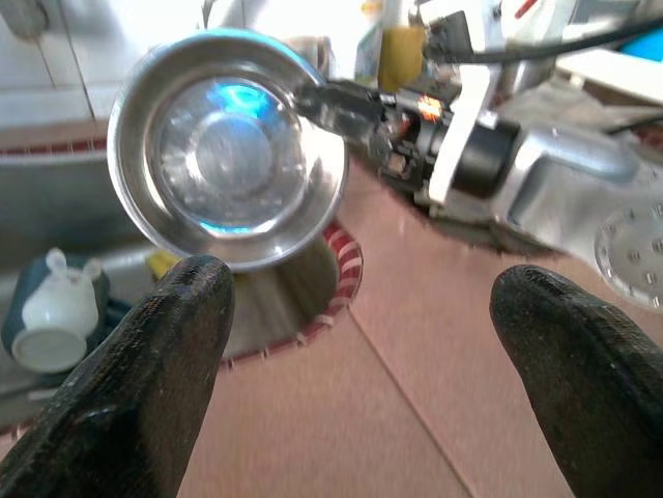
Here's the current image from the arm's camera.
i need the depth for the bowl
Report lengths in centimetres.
~28.8 cm.

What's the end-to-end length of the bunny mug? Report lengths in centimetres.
~11.2 cm.

